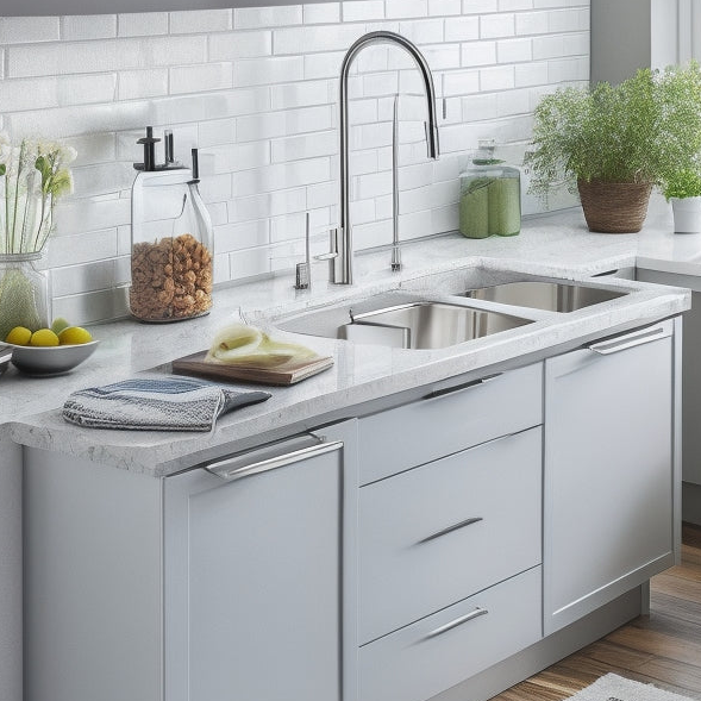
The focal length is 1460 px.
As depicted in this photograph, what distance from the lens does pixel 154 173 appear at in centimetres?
331

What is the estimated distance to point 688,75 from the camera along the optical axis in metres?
4.36

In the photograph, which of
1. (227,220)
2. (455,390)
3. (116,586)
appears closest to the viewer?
(116,586)

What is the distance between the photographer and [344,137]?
3625 millimetres

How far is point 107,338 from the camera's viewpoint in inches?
128

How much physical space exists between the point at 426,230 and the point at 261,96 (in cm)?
81

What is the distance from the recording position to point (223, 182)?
12.0 ft

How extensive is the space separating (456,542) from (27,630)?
0.95m

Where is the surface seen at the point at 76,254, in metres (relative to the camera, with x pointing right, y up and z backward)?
(-0.62, 0.22, -3.34)

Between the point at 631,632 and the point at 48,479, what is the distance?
1833 mm

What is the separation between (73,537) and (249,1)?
1238 mm

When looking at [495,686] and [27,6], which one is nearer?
[27,6]

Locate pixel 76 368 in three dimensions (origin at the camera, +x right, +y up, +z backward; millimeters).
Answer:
(-555, -36, -2964)

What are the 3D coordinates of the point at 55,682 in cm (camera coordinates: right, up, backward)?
(-54, -61, -267)

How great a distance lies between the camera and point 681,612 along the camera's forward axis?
155 inches

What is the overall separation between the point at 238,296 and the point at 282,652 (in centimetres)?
112

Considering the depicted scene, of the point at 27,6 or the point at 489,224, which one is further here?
the point at 489,224

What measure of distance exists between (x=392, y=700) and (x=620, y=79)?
255 cm

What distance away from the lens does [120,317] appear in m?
3.46

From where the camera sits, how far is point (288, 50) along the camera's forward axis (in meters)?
3.78

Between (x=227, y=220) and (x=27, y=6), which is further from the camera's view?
(x=227, y=220)

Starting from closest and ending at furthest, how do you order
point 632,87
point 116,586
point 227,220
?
point 116,586 < point 227,220 < point 632,87

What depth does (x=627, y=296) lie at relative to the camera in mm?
3583
